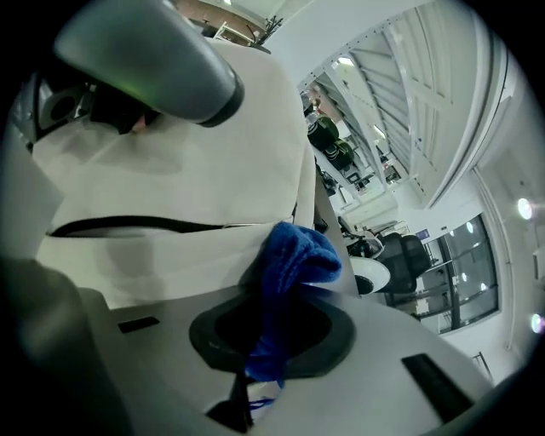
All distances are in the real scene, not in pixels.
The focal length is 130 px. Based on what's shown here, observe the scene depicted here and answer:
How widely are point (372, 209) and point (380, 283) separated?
477.6cm

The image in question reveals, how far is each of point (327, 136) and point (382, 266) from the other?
103.8cm

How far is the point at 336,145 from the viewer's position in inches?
41.63

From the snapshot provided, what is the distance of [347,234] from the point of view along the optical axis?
2.840 ft

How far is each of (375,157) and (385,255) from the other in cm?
88.7

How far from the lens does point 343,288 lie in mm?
323

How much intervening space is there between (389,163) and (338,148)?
0.698 m

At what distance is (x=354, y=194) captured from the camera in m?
1.533

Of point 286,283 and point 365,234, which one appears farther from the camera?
point 365,234

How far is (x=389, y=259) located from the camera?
0.788 metres

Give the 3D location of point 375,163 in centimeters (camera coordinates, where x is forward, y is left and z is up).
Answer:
(110.7, -106.8, 58.2)

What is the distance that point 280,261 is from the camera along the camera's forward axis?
0.318 feet

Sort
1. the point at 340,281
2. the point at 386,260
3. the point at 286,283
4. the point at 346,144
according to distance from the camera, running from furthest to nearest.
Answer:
the point at 346,144 → the point at 386,260 → the point at 340,281 → the point at 286,283

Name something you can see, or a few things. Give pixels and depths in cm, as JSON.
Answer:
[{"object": "blue cloth", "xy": [293, 255], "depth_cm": 9.8}]

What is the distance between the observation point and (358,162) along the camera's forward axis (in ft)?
4.063

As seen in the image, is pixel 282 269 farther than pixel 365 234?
No

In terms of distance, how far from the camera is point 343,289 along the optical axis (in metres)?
0.323

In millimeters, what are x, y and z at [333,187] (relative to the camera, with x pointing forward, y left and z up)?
(1614, -770, 410)
